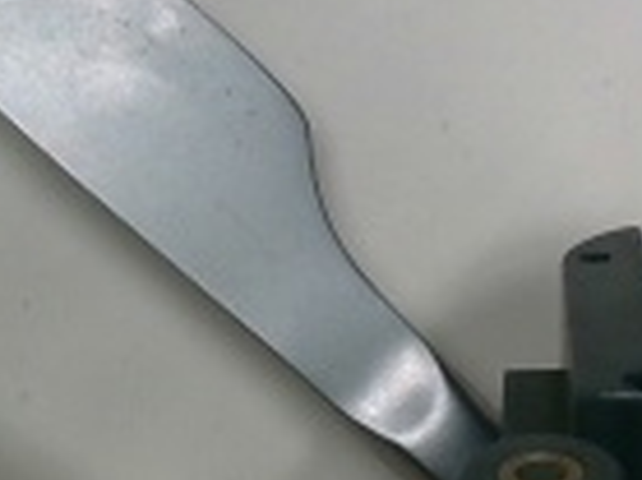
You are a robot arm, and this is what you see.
The picture puts the point at [339, 20] at a depth of 0.116 meters.
The camera is separated from the point at [547, 214] by 0.111 meters.
The vector from the point at [381, 256] to the point at [76, 34] has a length of 0.038 meters.
Along the camera's viewing axis, the point at [76, 34] is 0.114 meters out.
The point at [639, 145] and the point at [547, 214] are 0.014 meters apart.
The camera depth at the point at [381, 256] is 0.109 meters.
